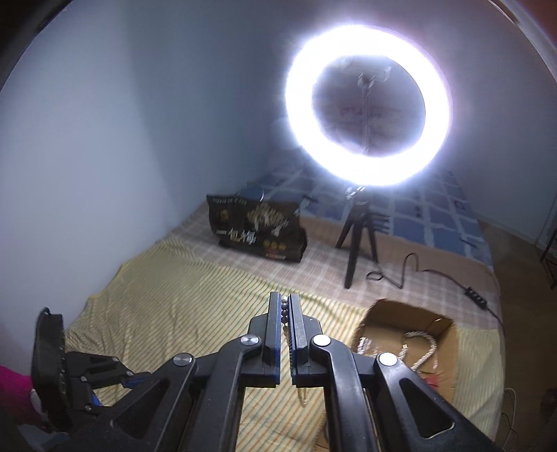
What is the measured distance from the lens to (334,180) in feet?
2.957

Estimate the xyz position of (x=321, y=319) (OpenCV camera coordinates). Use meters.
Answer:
(0.076, 0.144, 0.373)

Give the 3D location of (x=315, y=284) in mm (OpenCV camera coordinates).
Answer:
(76, 90, 444)

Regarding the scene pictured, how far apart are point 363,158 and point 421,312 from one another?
0.915 feet

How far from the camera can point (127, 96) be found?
35.8 cm

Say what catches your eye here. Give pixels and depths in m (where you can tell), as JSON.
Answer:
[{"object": "box", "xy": [449, 334], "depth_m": 0.256}, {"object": "ring light", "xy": [369, 104]}, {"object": "twisted pale necklace", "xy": [426, 351]}]

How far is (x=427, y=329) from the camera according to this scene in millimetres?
297

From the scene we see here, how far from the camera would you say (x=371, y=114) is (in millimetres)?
267

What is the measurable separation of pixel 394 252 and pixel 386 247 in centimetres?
2.7

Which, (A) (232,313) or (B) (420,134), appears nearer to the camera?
(B) (420,134)

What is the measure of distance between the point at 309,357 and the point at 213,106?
0.803 meters

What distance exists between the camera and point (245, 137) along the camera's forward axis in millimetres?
824

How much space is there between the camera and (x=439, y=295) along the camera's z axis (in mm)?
372

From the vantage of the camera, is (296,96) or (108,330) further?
(108,330)

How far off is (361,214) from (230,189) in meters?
0.609

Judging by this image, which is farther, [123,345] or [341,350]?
[123,345]

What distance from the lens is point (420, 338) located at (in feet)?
0.982

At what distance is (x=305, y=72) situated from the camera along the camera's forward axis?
10.18 inches
